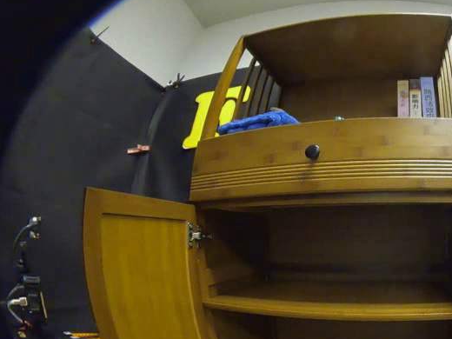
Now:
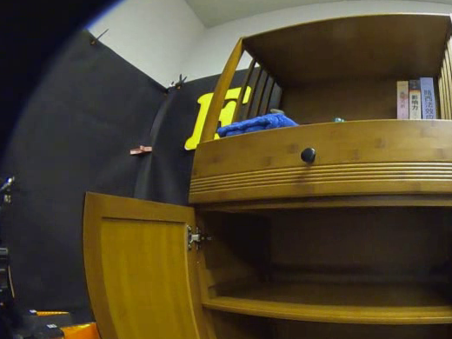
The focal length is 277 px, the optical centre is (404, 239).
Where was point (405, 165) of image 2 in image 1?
[408, 162]
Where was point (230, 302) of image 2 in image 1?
[231, 300]
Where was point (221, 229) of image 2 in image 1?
[221, 228]
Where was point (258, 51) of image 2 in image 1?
[259, 50]
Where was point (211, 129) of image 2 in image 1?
[212, 127]
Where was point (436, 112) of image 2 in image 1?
[436, 111]
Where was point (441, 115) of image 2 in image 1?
[441, 113]
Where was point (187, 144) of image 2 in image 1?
[185, 143]
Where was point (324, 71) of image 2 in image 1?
[324, 70]
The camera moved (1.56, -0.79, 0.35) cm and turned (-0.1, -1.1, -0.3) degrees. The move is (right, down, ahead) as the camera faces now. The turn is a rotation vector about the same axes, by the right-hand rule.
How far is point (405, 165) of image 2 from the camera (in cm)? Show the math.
In image 1: (408, 162)
Lens distortion: too large to triangulate
Depth ≈ 43.6 cm
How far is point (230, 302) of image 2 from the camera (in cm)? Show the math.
In image 1: (231, 300)
Lens distortion: too large to triangulate
Depth ≈ 50.5 cm
